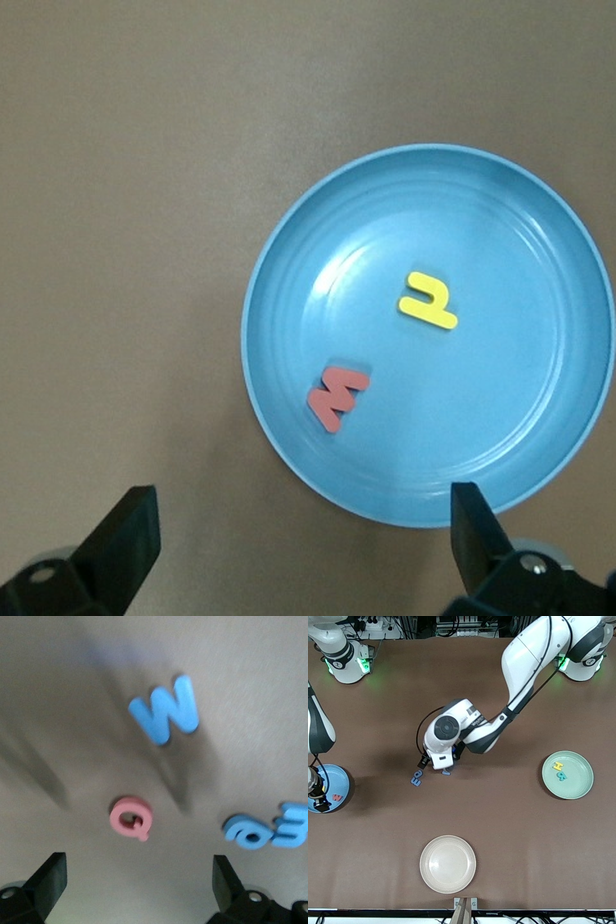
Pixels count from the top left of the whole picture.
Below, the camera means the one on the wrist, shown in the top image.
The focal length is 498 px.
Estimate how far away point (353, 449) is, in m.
0.271
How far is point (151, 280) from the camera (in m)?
0.266
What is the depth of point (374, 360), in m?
0.273
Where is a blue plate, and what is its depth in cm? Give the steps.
Location: (567, 387)
Endpoints: (246, 383), (610, 286)
Size in the image = √((610 - 246)² + (383 - 286)²) = 377 px
Real size ≈ 19.6 cm
Distance = focal length × real size / size in the image = 498 × 19.6 / 377 = 25.9 cm
